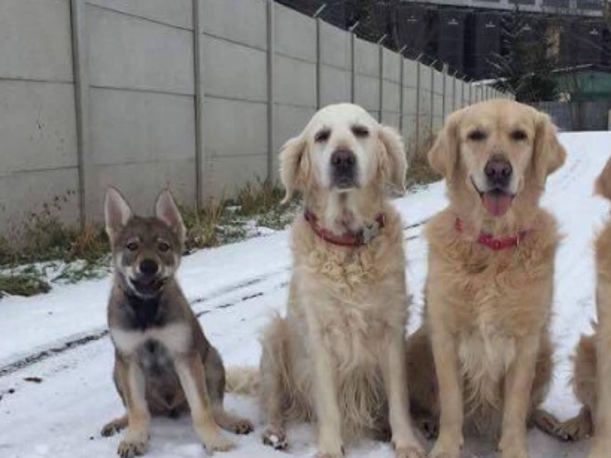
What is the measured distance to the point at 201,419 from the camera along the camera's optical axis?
3.58 metres

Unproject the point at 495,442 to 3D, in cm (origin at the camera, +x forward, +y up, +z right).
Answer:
(378, -106, 95)

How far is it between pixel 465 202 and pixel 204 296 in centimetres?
338

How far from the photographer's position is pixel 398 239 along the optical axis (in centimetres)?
378

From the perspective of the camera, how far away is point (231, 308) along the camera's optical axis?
6204mm

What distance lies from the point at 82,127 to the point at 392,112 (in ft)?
44.5

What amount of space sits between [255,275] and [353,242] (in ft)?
12.4

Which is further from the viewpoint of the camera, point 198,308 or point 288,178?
point 198,308

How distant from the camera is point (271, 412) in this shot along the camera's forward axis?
3.91 m

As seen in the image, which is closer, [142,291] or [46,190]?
[142,291]

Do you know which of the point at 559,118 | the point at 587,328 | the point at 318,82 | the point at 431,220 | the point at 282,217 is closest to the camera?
the point at 431,220

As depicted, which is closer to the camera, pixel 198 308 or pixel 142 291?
pixel 142 291

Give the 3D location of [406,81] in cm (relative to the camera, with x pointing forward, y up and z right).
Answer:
(2255, 416, 287)

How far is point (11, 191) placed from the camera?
25.1ft

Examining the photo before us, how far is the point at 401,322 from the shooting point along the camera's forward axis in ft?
12.1

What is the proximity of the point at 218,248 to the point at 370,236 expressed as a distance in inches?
212

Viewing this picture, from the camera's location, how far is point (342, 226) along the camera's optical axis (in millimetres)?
3726

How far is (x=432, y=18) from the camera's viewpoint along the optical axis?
6314 centimetres

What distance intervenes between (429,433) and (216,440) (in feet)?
3.71

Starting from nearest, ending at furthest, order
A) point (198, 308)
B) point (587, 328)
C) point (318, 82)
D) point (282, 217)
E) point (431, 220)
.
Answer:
1. point (431, 220)
2. point (587, 328)
3. point (198, 308)
4. point (282, 217)
5. point (318, 82)

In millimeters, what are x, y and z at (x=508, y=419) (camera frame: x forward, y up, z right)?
(3446, -866, 923)

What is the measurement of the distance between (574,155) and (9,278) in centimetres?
2018

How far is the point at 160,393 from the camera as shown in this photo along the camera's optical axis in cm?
390
